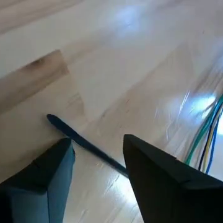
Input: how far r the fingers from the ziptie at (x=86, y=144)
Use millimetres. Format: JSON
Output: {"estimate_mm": 11}
